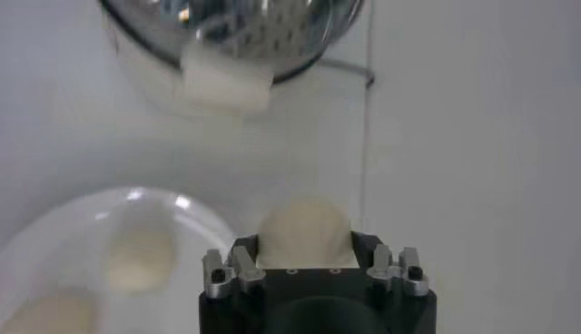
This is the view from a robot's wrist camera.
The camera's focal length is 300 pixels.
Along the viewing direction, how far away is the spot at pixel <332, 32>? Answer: ~31.5 centimeters
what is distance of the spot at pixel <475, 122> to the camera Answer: ~71.1 centimeters
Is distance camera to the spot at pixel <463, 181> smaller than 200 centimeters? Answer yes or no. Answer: yes
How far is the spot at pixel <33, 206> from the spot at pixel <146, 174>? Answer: ~13.0 centimeters
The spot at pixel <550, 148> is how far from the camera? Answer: ~82.8 centimeters
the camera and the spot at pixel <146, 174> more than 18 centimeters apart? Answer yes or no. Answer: yes
